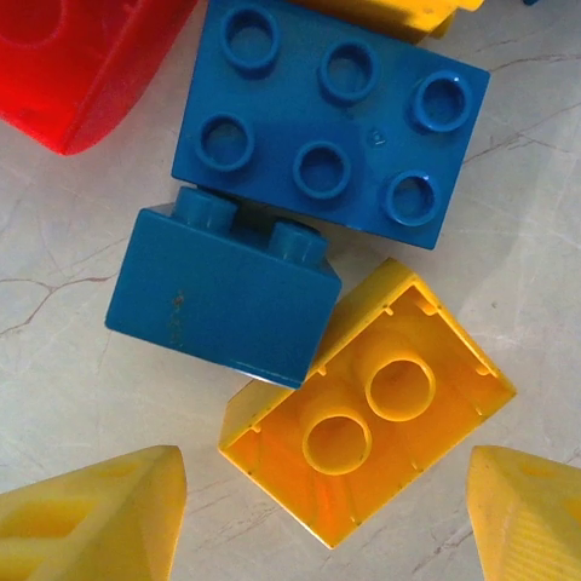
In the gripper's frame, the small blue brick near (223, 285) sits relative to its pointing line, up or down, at forty-two millimetres up.
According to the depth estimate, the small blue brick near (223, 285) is seventy-one millimetres from the camera.
